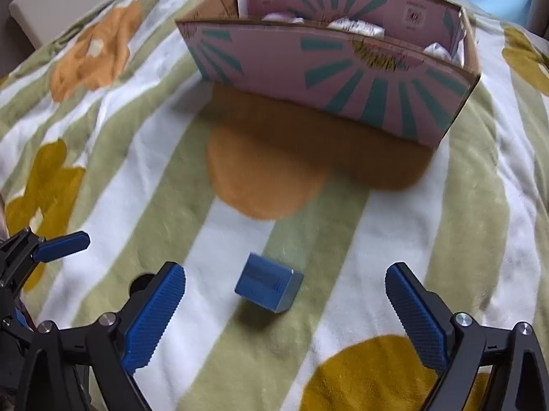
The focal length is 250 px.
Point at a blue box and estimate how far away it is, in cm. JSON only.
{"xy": [269, 282], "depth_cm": 17.9}
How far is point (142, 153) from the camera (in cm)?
26.3
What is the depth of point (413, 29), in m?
0.255
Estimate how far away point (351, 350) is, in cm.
16.6
